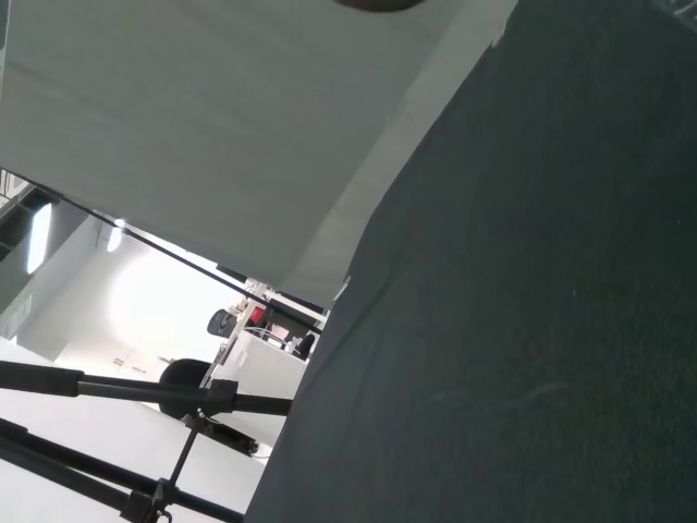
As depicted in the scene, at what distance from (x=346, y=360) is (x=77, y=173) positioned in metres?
1.574

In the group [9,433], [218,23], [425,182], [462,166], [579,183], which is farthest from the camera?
[218,23]

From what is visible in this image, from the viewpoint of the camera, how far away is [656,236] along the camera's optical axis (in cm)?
21.0

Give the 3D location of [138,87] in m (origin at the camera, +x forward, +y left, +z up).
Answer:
(1.701, 0.539, 0.444)

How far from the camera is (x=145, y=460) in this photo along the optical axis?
2288 mm

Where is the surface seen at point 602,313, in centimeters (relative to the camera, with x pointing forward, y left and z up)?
(21.6, -8.1, -1.6)

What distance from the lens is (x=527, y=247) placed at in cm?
30.8

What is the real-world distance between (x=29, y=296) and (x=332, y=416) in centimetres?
630.1

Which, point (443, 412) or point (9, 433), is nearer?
point (443, 412)

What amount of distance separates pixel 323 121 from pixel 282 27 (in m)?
0.288

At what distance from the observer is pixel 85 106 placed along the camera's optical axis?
174.0 cm

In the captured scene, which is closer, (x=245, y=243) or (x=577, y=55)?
(x=577, y=55)

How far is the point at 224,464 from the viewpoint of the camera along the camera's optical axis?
2.508 meters

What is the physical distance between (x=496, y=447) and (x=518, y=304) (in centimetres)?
7.0

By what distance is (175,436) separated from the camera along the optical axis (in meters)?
2.430

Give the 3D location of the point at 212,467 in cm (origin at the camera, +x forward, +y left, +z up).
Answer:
(246.6, 51.0, -75.8)

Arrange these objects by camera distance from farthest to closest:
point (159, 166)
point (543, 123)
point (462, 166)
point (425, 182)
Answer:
point (159, 166) > point (425, 182) > point (462, 166) > point (543, 123)

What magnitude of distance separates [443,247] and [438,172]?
0.189 metres

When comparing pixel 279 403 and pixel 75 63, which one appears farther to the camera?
pixel 75 63

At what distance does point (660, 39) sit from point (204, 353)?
6414 millimetres

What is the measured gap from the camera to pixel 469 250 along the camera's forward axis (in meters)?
0.395

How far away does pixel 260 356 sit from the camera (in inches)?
101.69

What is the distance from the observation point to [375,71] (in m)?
1.699
